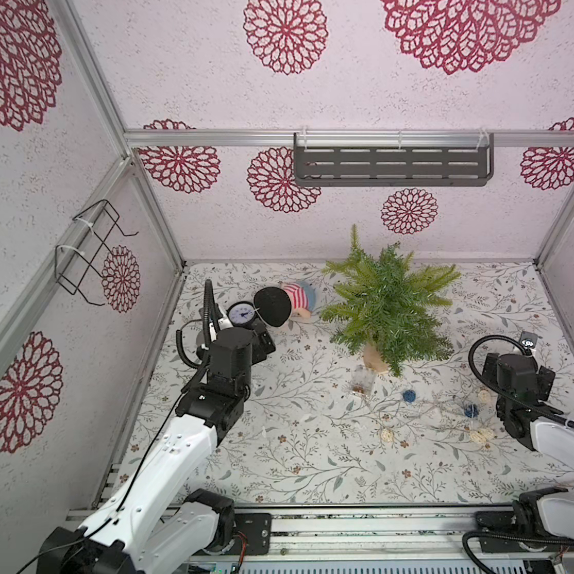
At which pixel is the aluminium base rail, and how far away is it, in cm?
(315, 539), 75.9 cm
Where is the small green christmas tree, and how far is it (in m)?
(389, 305), 0.758 m
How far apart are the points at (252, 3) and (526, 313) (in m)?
1.011
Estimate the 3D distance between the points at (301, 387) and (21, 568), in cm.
62.5
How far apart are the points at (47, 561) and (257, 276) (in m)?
0.882
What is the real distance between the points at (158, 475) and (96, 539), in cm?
8.3
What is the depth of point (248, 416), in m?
0.915
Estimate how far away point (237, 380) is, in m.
0.608
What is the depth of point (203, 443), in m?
0.533
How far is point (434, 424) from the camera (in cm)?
90.4
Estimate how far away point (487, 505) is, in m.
0.804
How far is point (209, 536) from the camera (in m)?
0.626
